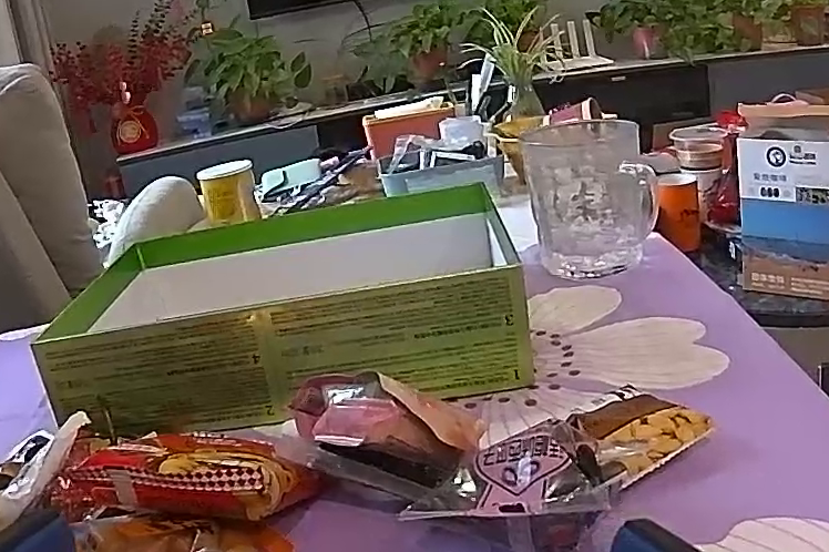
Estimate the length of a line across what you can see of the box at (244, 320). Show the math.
Actual size ≈ 27.0 cm
Edge pixels: (33, 349), (523, 282)
Apparent size = sqrt((523 - 33)^2 + (349 - 282)^2) = 495 px
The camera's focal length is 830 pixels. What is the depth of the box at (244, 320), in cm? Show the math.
Depth = focal length * actual size / apparent size = 830 * 27.0 / 495 = 45.3 cm
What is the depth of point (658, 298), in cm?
50.7
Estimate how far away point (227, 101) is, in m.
2.67
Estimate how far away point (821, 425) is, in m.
0.33
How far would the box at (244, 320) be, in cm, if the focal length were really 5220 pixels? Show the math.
Depth = focal length * actual size / apparent size = 5220 * 27.0 / 495 = 284.7 cm
